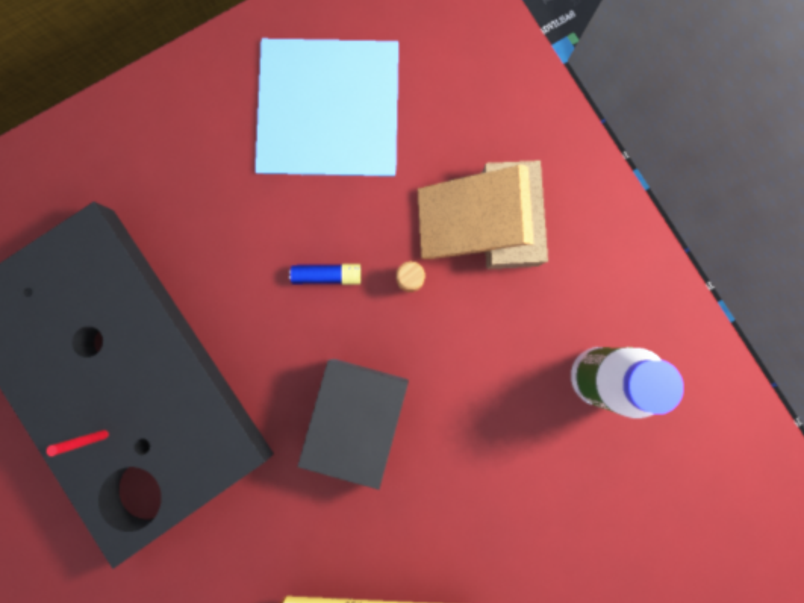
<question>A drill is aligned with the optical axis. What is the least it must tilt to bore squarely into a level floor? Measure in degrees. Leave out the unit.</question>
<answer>3</answer>
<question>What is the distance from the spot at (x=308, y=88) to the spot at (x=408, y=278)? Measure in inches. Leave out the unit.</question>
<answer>7</answer>
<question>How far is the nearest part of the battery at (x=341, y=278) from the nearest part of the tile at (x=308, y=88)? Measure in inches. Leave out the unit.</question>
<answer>3</answer>
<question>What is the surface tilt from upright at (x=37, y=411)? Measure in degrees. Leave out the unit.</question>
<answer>90</answer>
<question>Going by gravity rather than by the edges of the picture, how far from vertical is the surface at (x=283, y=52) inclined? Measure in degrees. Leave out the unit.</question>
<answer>90</answer>
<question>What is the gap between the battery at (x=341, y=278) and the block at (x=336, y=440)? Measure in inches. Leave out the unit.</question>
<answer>2</answer>
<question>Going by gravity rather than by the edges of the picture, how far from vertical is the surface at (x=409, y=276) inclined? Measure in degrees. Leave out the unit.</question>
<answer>89</answer>
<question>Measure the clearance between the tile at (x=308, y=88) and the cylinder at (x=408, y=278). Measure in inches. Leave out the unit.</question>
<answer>3</answer>
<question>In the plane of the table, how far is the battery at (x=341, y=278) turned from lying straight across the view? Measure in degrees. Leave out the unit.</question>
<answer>0</answer>
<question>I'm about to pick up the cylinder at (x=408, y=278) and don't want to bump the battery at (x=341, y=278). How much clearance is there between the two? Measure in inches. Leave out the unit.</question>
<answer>1</answer>
